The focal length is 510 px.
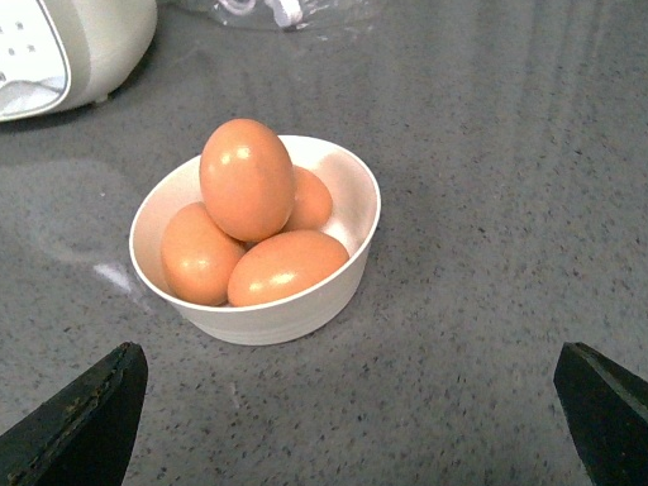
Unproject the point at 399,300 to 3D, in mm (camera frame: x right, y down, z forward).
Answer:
(36, 28, 245)

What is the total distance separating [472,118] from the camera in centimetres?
34.6

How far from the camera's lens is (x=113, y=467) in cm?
8.6

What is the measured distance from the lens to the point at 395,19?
0.477m

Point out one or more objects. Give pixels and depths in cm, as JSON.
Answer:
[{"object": "round white bowl", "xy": [262, 308], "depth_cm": 19.3}]

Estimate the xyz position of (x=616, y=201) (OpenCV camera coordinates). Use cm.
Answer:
(15.6, -2.2, 27.4)

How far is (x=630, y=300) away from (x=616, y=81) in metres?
0.196

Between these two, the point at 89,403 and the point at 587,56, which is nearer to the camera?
the point at 89,403

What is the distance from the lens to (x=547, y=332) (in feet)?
0.733

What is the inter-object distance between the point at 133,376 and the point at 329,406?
5.12 inches

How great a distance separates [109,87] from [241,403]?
32.4cm

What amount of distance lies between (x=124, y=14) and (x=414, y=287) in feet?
1.102

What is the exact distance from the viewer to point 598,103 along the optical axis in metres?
0.339

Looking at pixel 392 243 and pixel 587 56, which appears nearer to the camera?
pixel 392 243

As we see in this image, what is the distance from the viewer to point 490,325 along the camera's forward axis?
0.229 meters

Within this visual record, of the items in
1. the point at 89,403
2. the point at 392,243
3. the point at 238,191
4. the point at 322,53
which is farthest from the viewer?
the point at 322,53

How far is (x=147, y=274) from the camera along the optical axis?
221mm

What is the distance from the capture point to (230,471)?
197mm
